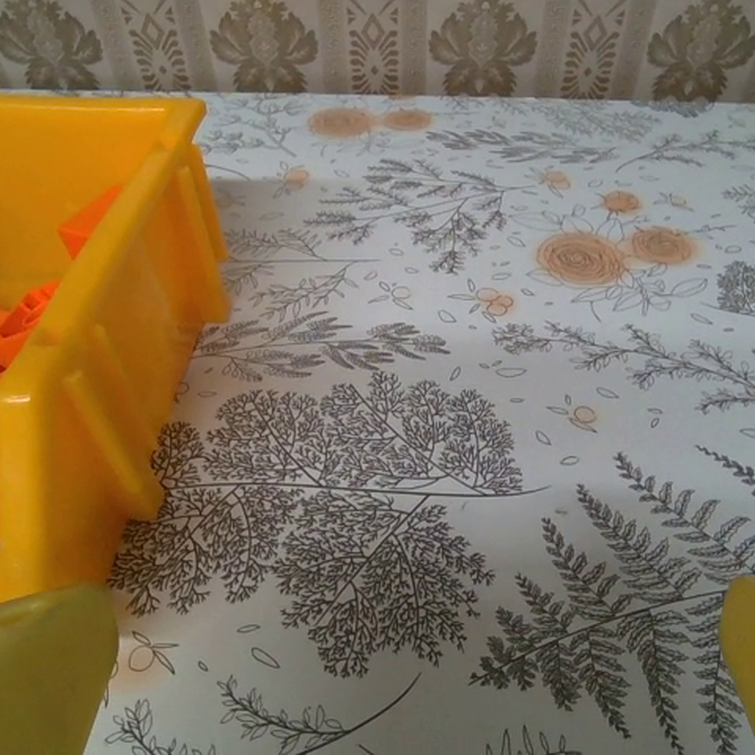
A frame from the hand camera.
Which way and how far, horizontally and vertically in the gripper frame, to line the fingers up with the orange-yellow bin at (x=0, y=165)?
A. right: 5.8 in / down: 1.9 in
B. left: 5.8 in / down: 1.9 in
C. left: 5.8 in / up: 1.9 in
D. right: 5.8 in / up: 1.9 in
C
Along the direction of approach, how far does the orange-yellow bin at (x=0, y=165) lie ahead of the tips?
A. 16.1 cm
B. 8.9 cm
A
